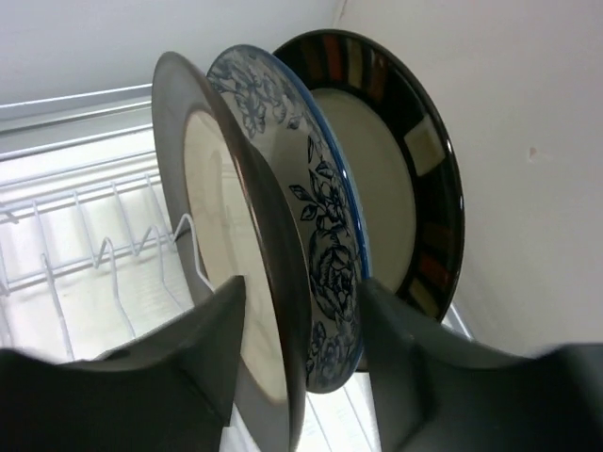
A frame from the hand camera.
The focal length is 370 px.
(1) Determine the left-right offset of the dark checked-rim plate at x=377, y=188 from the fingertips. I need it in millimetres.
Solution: 44 to the right
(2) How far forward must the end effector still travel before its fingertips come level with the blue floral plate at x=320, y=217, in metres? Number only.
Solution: 0.056
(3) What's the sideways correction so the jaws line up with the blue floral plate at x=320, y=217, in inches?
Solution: 0.4 to the right
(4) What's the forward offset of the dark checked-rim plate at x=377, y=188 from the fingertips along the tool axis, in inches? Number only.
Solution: 3.2
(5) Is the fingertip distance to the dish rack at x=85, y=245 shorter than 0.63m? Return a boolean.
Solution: True
